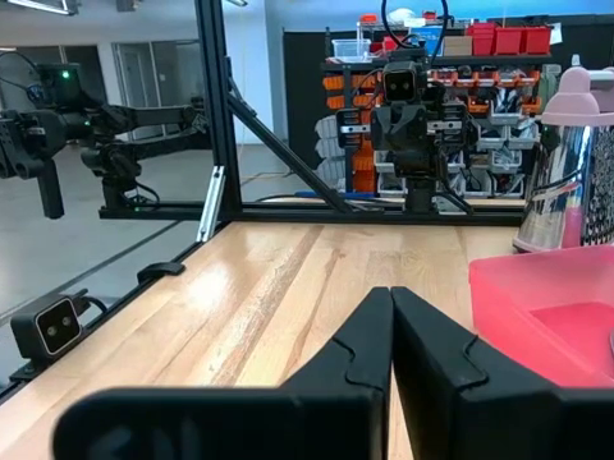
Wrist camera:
The distance from the camera to pixel (x=470, y=41) is 1.990 m.
The distance from the camera to pixel (x=269, y=313) is 0.475 m.
The distance from the camera to pixel (x=30, y=339) is 0.396 m.
The distance from the camera to pixel (x=264, y=35) is 4.361 m.
